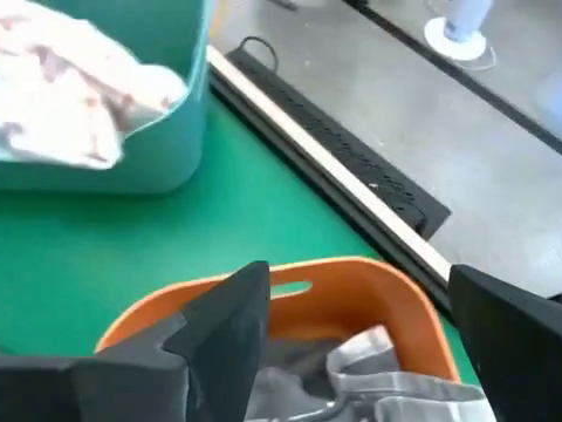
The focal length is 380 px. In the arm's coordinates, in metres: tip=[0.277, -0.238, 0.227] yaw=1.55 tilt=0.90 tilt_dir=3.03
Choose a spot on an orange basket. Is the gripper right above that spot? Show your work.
Orange basket: at (362, 294)
Where the gripper would land: (311, 370)
Offset right in the image ≈ 0.032 m
Offset up in the image ≈ 0.046 m
Image right, in the arm's axes = (cos(yaw), sin(yaw)) = (cos(1.55), sin(1.55)) = (0.021, 1.000)
Image up, in the arm's axes = (-sin(yaw), cos(yaw)) = (-1.000, 0.021)
Move = offset right × image right + offset up × image up = 0.032 × (0.021, 1.000) + 0.046 × (-1.000, 0.021) = (-0.045, 0.033) m
New position = tip + move = (0.277, -0.238) + (-0.045, 0.033) = (0.232, -0.205) m
Distance to move = √((-0.045)² + 0.033²) = 0.056 m
Lined up (within 0.02 m)? 0.056 ≥ 0.02, so no
